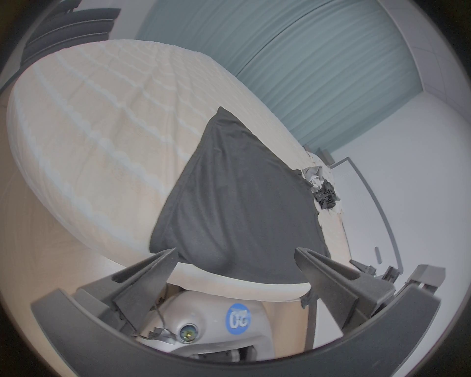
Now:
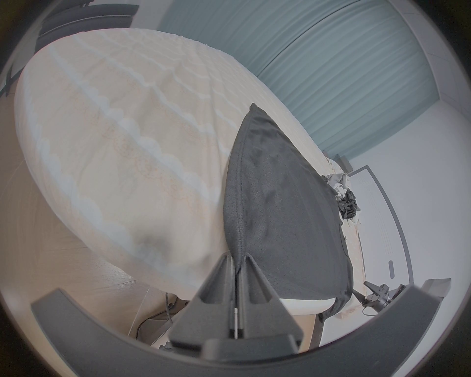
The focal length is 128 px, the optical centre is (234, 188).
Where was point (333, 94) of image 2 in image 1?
[313, 89]
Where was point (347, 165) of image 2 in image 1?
[328, 158]
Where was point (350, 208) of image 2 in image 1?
[329, 199]
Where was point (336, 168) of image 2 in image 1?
[316, 161]
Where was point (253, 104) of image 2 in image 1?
[220, 108]
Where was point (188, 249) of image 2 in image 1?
[148, 229]
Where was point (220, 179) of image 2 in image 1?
[176, 178]
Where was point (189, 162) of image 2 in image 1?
[151, 167]
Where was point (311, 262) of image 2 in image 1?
[269, 247]
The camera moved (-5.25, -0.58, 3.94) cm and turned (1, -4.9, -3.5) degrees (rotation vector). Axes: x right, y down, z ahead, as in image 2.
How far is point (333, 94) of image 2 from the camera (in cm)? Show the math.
In image 1: (313, 89)
Lens distortion: too large to triangulate
Depth by eye ≈ 104.1 cm
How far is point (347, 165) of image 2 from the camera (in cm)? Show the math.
In image 1: (328, 158)
Lens distortion: too large to triangulate
Depth by eye ≈ 145.1 cm
